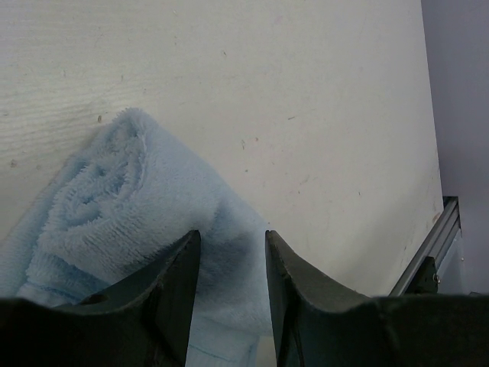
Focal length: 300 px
* **required lateral move for the blue towel @ (126, 196):** left
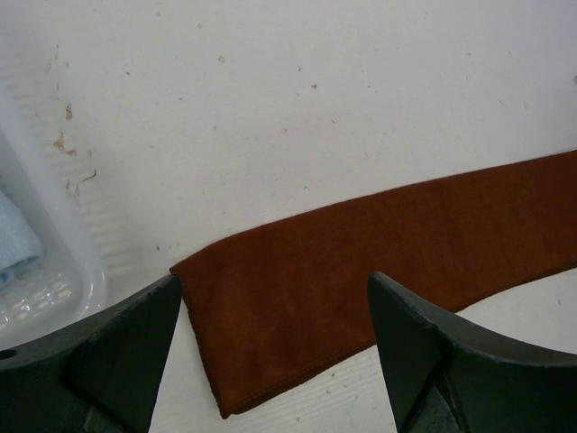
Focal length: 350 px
* **required lateral move for the light blue towel @ (21, 247):** left
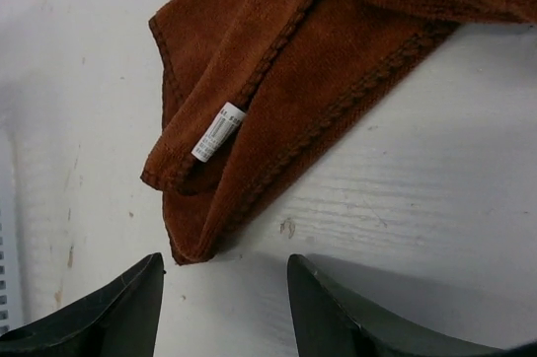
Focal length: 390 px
* **required lateral move for the rust-brown towel @ (294, 48):** right
